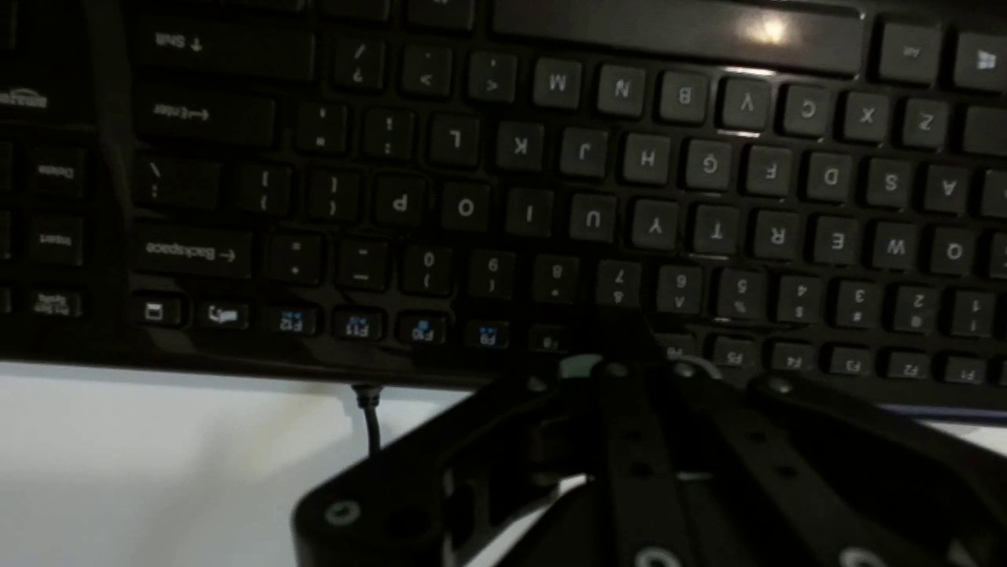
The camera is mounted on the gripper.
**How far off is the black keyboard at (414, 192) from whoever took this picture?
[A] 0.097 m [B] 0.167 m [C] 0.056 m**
B

